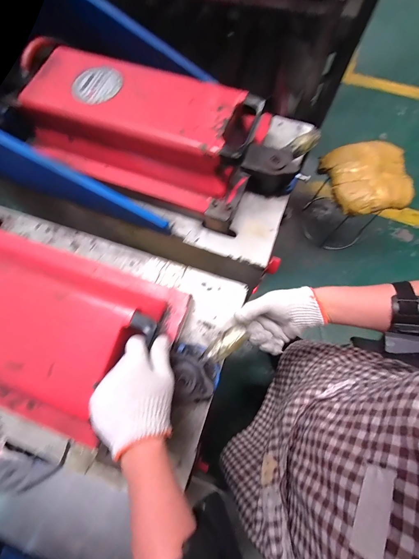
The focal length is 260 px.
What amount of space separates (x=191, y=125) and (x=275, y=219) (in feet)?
0.809

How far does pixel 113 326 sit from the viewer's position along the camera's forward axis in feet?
1.239

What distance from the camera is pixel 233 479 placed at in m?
0.508

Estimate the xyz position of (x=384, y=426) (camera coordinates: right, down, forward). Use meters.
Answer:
(0.157, 0.133, 0.231)

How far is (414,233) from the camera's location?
60.30 inches

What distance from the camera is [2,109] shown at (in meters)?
0.533

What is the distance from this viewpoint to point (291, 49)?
2.431 ft

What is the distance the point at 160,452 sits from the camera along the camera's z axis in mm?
291

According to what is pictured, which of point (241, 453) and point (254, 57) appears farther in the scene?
point (254, 57)

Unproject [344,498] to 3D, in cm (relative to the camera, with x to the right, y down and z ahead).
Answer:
(11.9, 19.2, 22.5)

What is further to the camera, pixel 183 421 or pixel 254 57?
pixel 254 57

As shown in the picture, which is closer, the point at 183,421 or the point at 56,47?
the point at 183,421

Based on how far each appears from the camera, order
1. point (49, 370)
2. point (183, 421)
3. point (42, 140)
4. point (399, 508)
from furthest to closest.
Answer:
point (42, 140) → point (183, 421) → point (49, 370) → point (399, 508)

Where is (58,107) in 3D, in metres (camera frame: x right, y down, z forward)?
(-0.289, -0.329, 0.492)

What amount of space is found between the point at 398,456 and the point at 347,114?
2.458 meters

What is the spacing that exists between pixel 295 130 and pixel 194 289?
18.73 inches

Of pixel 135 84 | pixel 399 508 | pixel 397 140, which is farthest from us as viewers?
pixel 397 140

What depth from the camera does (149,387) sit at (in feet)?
1.054

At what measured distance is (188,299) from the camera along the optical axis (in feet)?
1.540

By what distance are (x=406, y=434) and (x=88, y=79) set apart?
2.349 ft

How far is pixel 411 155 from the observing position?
190.9 centimetres

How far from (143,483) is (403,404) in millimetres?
270

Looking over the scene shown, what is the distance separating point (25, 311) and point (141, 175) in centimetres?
33.9
